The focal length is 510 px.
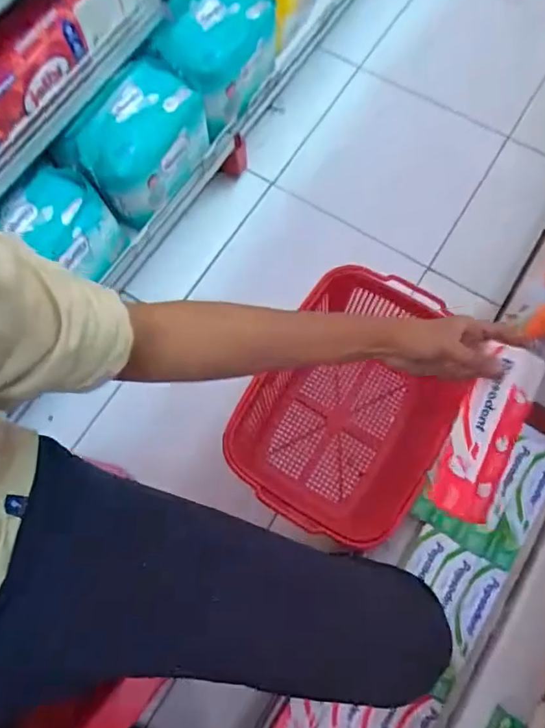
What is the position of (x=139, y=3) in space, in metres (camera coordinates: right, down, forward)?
(-0.201, -0.546, 0.749)

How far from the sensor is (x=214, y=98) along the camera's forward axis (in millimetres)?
876

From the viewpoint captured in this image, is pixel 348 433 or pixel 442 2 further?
pixel 442 2

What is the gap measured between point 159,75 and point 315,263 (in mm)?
504

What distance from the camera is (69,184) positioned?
0.81 metres

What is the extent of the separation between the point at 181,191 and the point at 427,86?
0.83 m

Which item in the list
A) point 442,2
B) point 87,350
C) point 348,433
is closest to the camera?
point 87,350

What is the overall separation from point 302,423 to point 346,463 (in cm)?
11.3

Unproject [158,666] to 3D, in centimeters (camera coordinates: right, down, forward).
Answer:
(-10.6, 28.0, 47.7)

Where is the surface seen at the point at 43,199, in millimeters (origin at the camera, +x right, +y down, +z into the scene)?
(-364, -263, 794)

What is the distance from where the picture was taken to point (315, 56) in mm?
1167

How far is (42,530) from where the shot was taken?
0.49 m

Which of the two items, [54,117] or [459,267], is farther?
[459,267]

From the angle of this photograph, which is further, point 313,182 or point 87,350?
point 313,182

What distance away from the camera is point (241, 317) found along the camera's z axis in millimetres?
474

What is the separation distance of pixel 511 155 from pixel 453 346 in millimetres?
942

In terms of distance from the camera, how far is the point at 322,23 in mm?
1130

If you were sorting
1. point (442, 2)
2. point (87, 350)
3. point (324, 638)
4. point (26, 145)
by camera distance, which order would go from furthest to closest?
point (442, 2), point (26, 145), point (324, 638), point (87, 350)

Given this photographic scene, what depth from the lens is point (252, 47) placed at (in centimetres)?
88.1

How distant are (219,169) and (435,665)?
0.92 metres

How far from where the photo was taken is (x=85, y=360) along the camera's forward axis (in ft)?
1.15

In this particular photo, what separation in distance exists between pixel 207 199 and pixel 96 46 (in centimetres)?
36.3

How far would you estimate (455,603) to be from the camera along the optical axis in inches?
30.52
